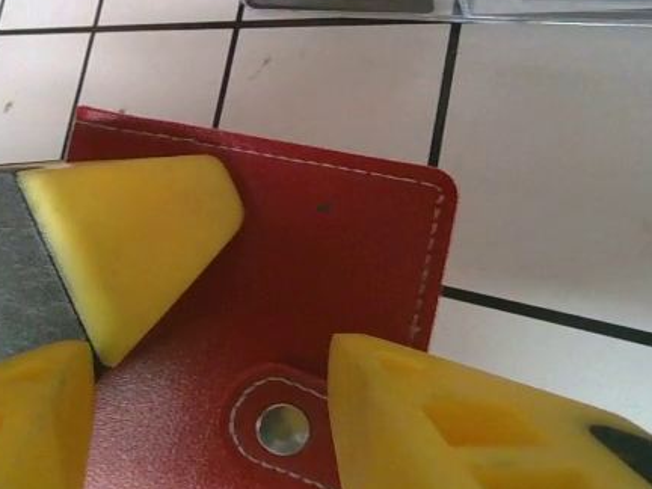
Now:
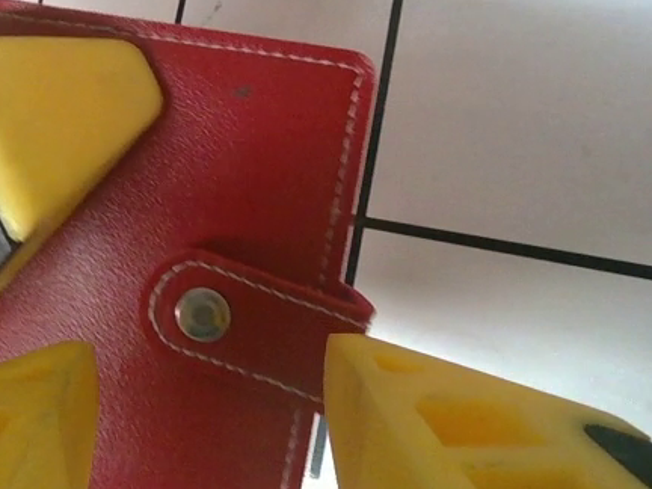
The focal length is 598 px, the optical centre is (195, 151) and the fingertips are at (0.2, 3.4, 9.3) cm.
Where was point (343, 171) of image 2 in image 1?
[423, 286]
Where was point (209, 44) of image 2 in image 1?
[289, 158]
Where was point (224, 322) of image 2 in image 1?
[302, 437]
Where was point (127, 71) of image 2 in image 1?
[212, 188]
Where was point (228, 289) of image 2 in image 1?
[307, 405]
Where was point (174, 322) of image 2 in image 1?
[253, 435]
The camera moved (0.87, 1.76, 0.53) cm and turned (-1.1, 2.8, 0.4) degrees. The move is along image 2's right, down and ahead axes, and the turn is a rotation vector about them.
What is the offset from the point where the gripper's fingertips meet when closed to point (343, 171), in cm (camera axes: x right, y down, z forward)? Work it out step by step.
Match in image 1: (423, 286)
Lens distortion: small
With the camera's turn undone = (423, 286) rotated by (1.1, -2.8, -0.4) degrees = (390, 270)
Parallax in y = 270 - 171 = 99 px
Pixels from centre = 270 - 151 = 119 px
Depth = (focal length * move down - pixels from centre * move ahead) / parallax = (598 * 1.76 - 119 * 0.53) / 99 = (1052.48 - 63.07) / 99 = 989.41 / 99 = 10.0 cm
Right of the camera = (x - centre x) * depth / focal length = (343 - 195) * 10.0 / 598 = 2.5 cm
Down from the camera = (y - centre y) * depth / focal length = (171 - 151) * 10.0 / 598 = 0.3 cm
From the fingertips = (right, down, depth) - fingertips = (2.5, 0.3, 10.0) - (0.2, 3.4, 9.3) = (2.3, -3.1, 0.7) cm
Between the fingers? no
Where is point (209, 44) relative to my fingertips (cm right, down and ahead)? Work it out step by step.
Match in image 1: (289, 158)
Lens distortion: small
With the camera's turn undone = (289, 158) rotated by (1.1, -2.8, -0.4) degrees = (259, 146)
Parallax in y = 146 - 44 = 102 px
Pixels from centre = 146 - 151 = -5 px
Depth = (focal length * move down - pixels from centre * move ahead) / parallax = (598 * 1.76 - (-5) * 0.53) / 102 = (1052.48 - (-2.65)) / 102 = 1055.13 / 102 = 10.3 cm
Right of the camera = (x - centre x) * depth / focal length = (209 - 195) * 10.3 / 598 = 0.2 cm
Down from the camera = (y - centre y) * depth / focal length = (44 - 151) * 10.3 / 598 = -1.8 cm
From the fingertips = (right, down, depth) - fingertips = (0.2, -1.8, 10.3) - (0.2, 3.4, 9.3) = (0.0, -5.2, 1.0) cm
Between the fingers? no
